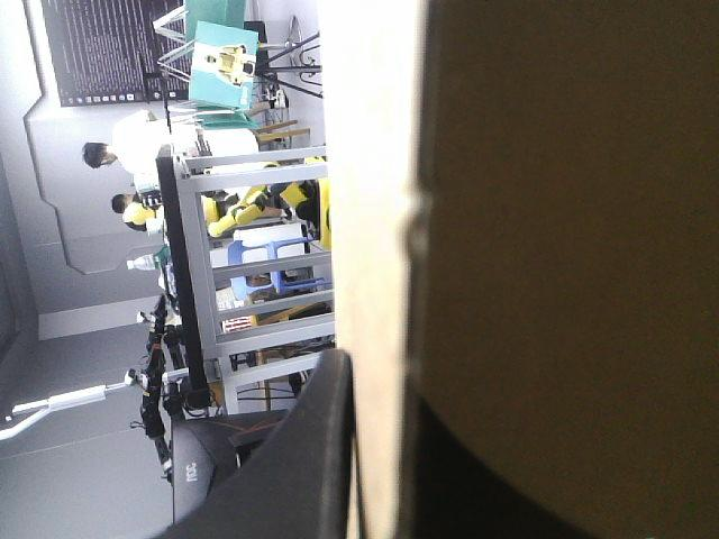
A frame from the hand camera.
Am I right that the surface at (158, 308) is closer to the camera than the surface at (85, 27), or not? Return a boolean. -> True
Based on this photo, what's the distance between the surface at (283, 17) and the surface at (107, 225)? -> 2.17 m
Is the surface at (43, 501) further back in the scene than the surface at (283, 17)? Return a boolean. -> False
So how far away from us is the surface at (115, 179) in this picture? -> 4.37 m
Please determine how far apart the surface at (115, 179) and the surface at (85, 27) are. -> 1.11 m
